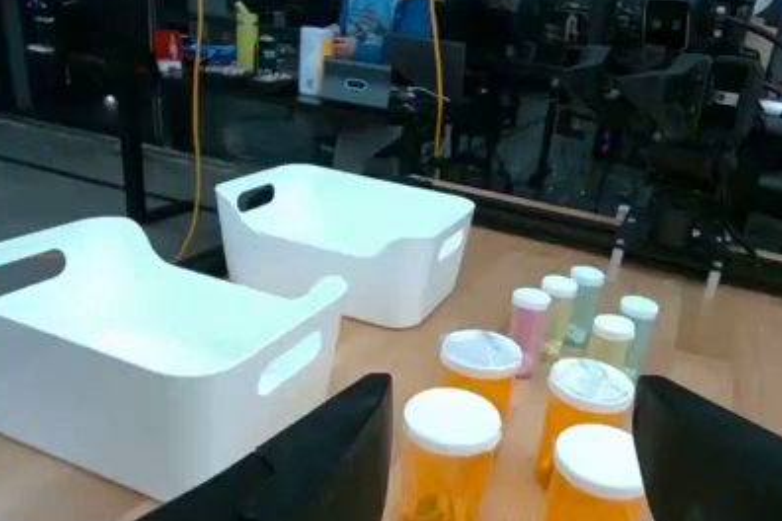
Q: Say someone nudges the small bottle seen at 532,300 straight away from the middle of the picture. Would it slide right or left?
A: Right.
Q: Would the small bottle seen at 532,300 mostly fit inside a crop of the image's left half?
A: No.
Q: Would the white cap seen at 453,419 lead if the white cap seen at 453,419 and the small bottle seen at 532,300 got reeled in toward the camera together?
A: Yes.
